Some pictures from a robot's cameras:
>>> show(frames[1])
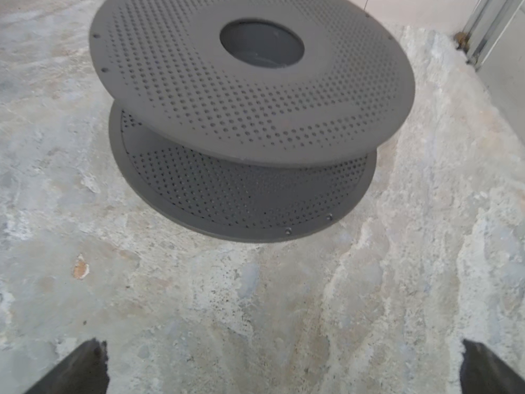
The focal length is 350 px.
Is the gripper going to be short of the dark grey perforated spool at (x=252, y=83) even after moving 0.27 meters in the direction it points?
no

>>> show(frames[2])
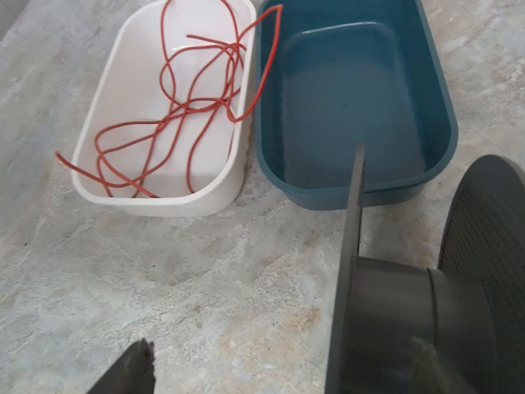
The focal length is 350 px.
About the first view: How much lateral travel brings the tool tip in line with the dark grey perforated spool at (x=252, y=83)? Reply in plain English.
0.013 meters left, roughly.

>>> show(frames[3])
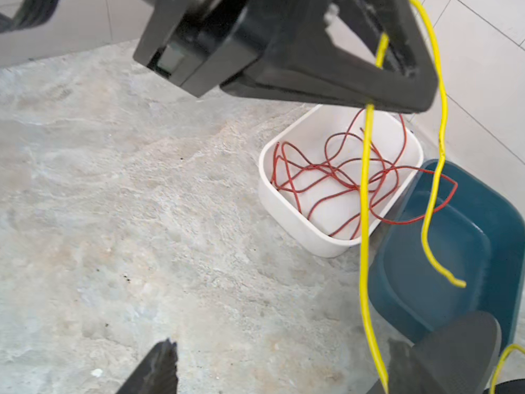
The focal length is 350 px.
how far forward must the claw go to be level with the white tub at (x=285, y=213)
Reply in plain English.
Approx. 0.291 meters.

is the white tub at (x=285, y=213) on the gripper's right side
yes

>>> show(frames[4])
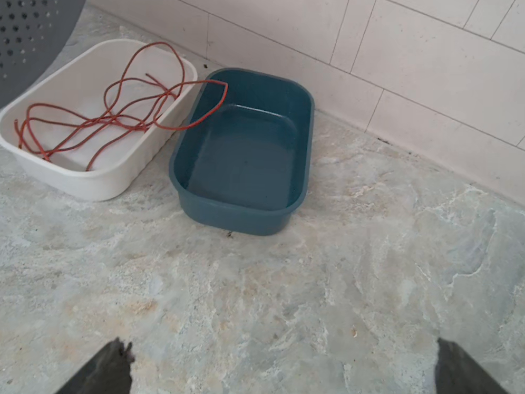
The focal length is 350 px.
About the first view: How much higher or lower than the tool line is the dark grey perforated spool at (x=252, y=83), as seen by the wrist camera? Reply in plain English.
Approximately 0.035 meters up.

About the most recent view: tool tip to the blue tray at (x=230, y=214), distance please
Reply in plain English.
Approximately 0.306 meters.

